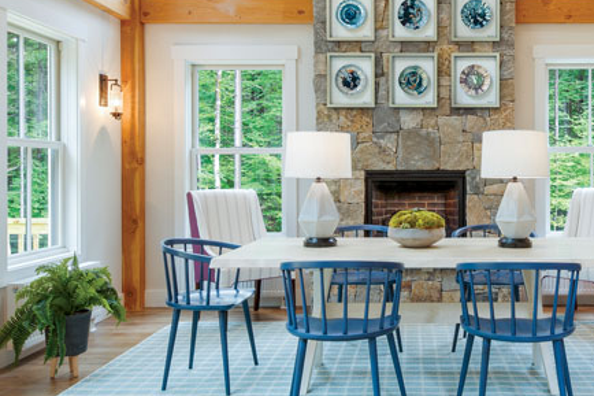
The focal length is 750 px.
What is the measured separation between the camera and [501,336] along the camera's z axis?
9.86 ft

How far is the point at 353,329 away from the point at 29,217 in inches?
109

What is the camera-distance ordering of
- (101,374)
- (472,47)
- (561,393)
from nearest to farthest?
(561,393) < (101,374) < (472,47)

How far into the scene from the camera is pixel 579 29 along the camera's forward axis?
234 inches

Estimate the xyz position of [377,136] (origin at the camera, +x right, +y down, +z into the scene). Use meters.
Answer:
(0.66, -0.50, 6.01)

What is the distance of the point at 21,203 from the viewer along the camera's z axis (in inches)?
199

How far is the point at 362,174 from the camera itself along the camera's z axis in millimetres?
6011

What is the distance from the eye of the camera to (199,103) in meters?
6.58

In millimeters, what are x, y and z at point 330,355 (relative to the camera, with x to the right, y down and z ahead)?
(219, 953, 4567)

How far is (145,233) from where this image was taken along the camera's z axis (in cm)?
651

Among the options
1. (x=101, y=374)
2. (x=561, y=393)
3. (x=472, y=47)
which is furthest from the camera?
(x=472, y=47)

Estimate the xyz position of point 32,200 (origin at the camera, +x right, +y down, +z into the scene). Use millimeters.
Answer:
(-1679, 14, 5174)

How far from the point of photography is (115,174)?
6271mm

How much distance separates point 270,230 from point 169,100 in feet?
4.54

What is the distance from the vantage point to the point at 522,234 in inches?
147

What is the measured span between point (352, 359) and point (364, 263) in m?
1.57

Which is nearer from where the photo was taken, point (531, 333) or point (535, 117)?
point (531, 333)

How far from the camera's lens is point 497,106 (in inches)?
229

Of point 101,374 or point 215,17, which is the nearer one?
point 101,374

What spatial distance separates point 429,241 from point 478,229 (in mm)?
1259

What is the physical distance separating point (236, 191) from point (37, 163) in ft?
4.41

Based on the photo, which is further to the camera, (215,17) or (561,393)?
(215,17)

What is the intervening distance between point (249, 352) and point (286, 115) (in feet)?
7.52
